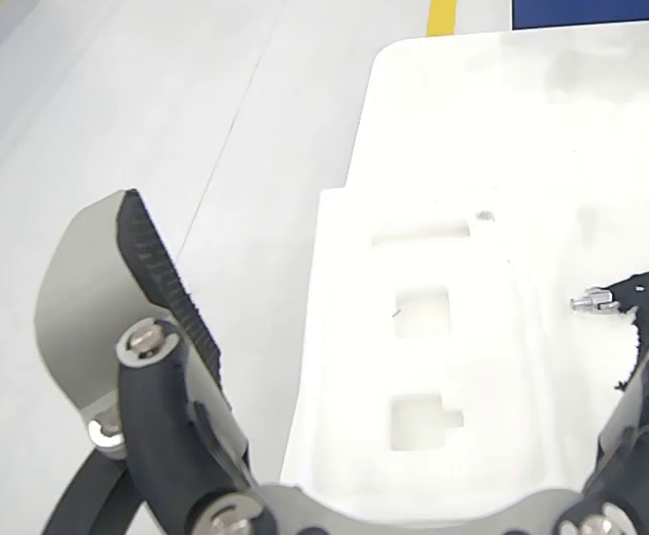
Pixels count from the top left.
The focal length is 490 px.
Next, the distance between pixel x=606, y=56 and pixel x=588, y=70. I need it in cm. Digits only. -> 3.7
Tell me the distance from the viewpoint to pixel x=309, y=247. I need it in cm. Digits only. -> 129.0
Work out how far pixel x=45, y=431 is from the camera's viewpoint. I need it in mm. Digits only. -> 1262
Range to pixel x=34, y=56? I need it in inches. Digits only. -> 88.3
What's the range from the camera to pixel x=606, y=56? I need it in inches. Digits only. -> 21.5
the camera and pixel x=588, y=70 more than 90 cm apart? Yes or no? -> no
